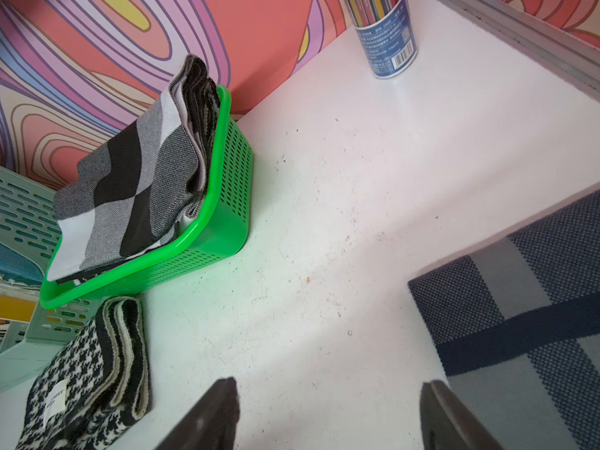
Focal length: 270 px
### Sideways move to line up with the bright green basket at pixel <214, 237>, please. Reply in plain English.
The sideways correction needed to align the end effector with the bright green basket at pixel <214, 237> is 15.0 cm to the left.

### Would the hand remain short of the houndstooth scarf at pixel <98, 367> following a 32 cm forward move along its axis? Reply YES or NO.
NO

### How far do I shift left or right to line up with the houndstooth scarf at pixel <98, 367>? Reply in plain English.
The arm's lateral step to align the jaws with the houndstooth scarf at pixel <98, 367> is 32.0 cm to the left.

